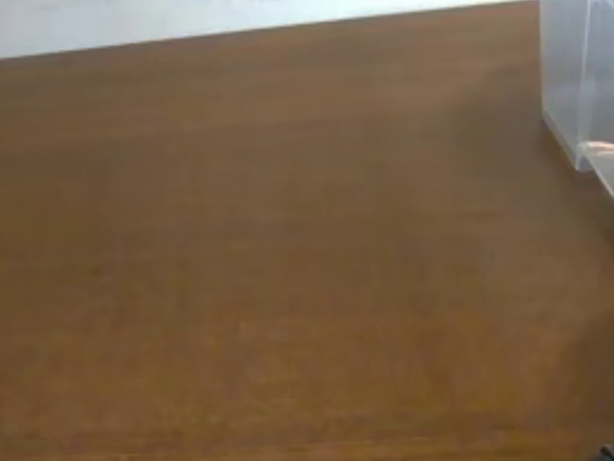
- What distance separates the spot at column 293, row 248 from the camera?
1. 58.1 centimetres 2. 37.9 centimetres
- 2
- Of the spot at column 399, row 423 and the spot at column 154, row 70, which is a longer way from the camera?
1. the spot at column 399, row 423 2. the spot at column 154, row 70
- 2
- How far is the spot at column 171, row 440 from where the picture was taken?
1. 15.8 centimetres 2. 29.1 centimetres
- 2
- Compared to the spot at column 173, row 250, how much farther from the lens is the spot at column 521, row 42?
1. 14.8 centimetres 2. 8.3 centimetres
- 1
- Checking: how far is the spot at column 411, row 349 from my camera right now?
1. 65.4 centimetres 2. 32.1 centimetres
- 2
